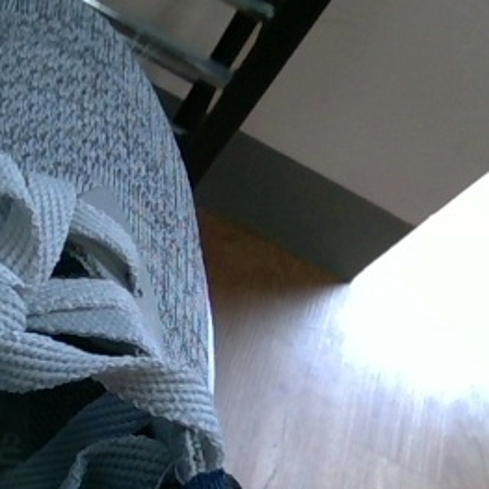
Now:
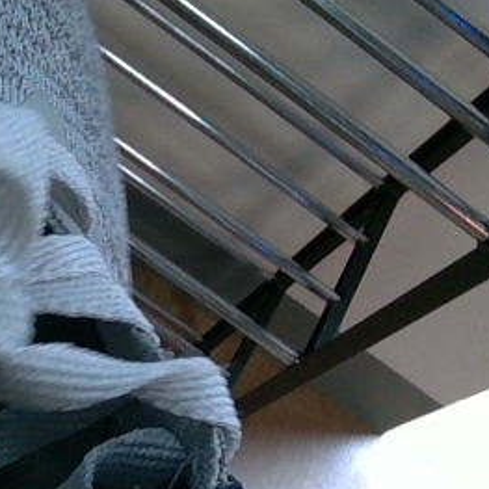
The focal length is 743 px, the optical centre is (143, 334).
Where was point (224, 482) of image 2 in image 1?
on the gripper
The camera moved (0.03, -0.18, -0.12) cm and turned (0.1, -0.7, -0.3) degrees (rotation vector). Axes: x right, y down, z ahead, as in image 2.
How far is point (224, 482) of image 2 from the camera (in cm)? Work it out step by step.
In image 1: it moves with the camera, so can't triangulate
Estimated depth: about 8.4 cm
